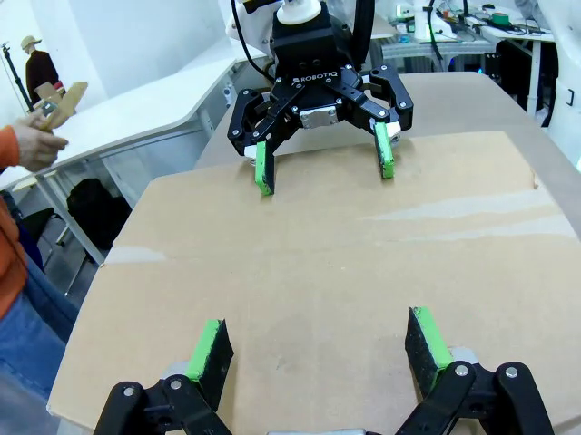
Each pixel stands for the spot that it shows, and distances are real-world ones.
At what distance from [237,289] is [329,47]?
0.197 m

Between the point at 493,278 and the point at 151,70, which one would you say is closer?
the point at 493,278

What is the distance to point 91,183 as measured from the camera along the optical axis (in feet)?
5.288

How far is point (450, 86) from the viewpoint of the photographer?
1.838 feet

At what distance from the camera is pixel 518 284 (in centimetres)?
14.4

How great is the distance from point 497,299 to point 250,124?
229 millimetres

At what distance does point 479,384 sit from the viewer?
0.280 ft

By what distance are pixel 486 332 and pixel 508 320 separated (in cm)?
1.4

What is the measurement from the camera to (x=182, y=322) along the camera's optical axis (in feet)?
0.555

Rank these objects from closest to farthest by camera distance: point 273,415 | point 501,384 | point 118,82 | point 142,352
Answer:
point 501,384 < point 273,415 < point 142,352 < point 118,82

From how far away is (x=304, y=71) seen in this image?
25.3 cm

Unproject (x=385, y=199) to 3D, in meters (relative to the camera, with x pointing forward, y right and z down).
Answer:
(0.210, 0.058, -0.023)

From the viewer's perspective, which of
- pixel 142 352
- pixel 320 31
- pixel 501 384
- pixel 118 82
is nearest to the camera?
pixel 501 384

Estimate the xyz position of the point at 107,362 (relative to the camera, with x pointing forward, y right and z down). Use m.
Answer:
(0.154, -0.107, 0.073)

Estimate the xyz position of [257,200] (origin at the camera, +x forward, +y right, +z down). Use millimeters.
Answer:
(237, -29, -24)

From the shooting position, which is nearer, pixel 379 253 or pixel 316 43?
pixel 379 253

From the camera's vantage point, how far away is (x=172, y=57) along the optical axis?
6.785 feet

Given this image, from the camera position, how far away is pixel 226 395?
0.134m

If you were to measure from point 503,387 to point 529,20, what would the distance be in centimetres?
217.5

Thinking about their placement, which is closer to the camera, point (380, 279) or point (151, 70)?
point (380, 279)

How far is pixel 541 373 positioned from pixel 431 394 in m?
0.079

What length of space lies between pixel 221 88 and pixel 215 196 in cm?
89.4

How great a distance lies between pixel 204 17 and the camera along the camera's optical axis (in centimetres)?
237.9
